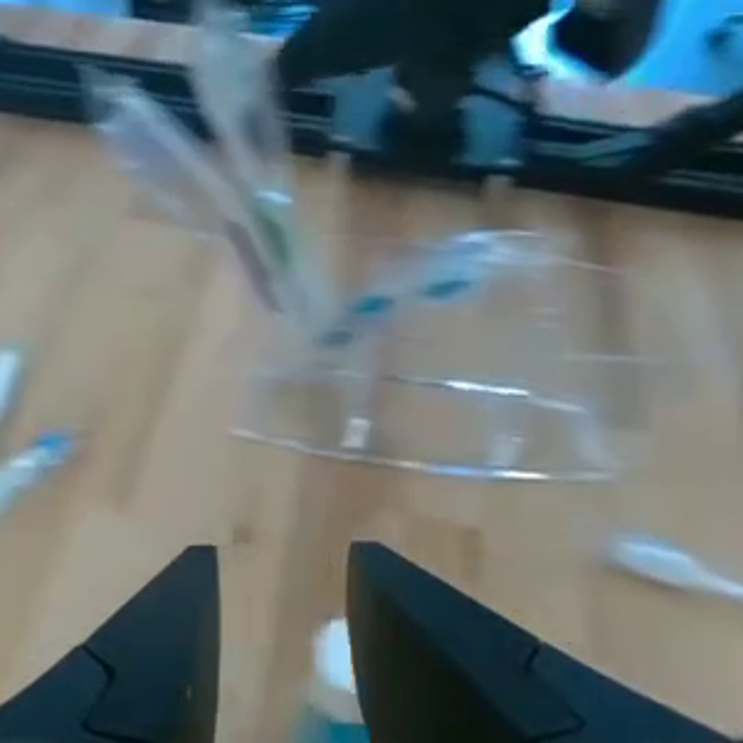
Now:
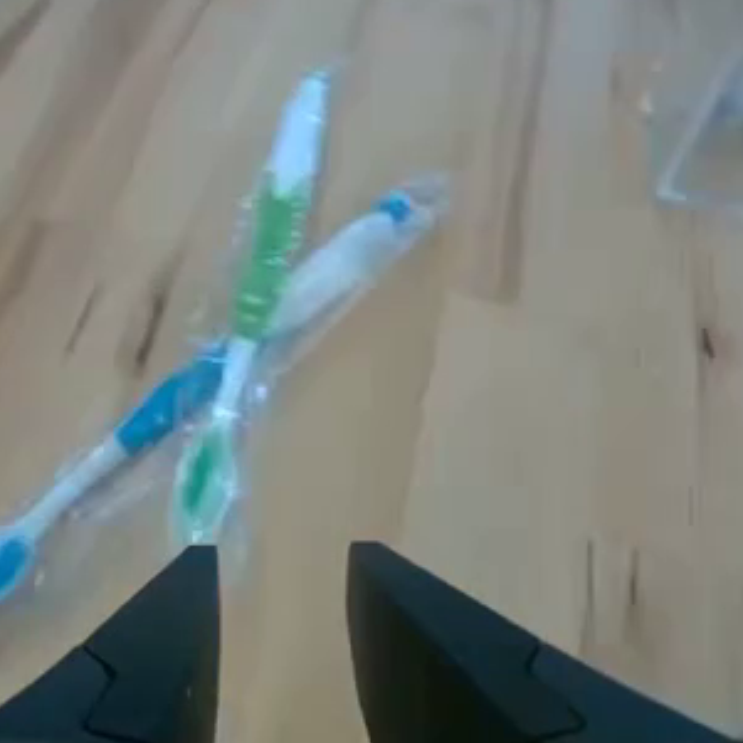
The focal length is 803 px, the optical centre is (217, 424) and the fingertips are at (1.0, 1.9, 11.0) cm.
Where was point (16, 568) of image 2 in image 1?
out of view
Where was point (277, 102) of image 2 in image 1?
out of view
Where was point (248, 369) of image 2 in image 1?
out of view
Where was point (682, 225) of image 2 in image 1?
[245, 452]
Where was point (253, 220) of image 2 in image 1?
out of view
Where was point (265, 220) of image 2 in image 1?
out of view
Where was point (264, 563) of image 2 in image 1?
out of view
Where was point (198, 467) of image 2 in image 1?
out of view
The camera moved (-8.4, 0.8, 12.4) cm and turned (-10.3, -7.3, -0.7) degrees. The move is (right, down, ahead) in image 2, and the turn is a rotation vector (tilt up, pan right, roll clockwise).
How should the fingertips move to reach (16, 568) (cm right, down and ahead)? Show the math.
In image 1: out of view, so can't triangulate
Depth ≈ 18.6 cm
Right of the camera = (x − centre x) × depth ÷ focal length = (16 − 217) × 18.6 ÷ 803 = -4.7 cm
Down from the camera = (y − centre y) × depth ÷ focal length = (568 − 424) × 18.6 ÷ 803 = 3.3 cm
Offset = (right, down, depth) − fingertips = (-4.7, 3.3, 18.6) − (1.0, 1.9, 11.0) = (-5.7, 1.4, 7.6) cm
Between the fingers? no
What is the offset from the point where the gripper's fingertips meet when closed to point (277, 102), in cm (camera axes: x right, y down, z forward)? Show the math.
In image 1: out of view, so can't triangulate
Depth ≈ 28.5 cm
Right of the camera = (x − centre x) × depth ÷ focal length = (277 − 217) × 28.5 ÷ 803 = 2.1 cm
Down from the camera = (y − centre y) × depth ÷ focal length = (102 − 424) × 28.5 ÷ 803 = -11.4 cm
Offset = (right, down, depth) − fingertips = (2.1, -11.4, 28.5) − (1.0, 1.9, 11.0) = (1.1, -13.3, 17.5) cm
Between the fingers? no
